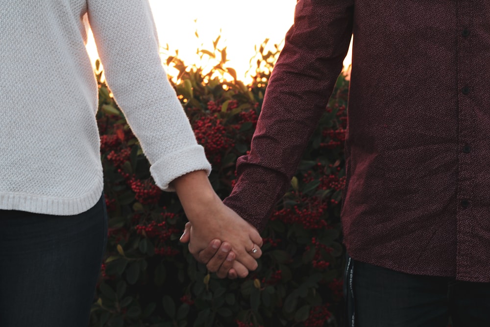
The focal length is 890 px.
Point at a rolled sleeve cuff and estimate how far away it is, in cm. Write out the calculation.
Position in the image: (179, 165)
Edges: (153, 177), (205, 154)
Size in pixels = sqrt((205 - 153)^2 + (177 - 154)^2) = 57 px
Physical size: about 9.1 cm
Depth = focal length * physical size / size in pixels = 890 * 9.1 / 57 = 142.1 cm
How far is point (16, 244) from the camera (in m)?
1.348
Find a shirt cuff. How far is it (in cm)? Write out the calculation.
Position in the image: (257, 194)
Edges: (241, 217), (273, 170)
Size in pixels = sqrt((273 - 241)^2 + (217 - 170)^2) = 57 px
Physical size: about 10.5 cm
Depth = focal length * physical size / size in pixels = 890 * 10.5 / 57 = 163.9 cm
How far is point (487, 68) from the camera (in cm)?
149.5
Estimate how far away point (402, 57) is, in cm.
152.7
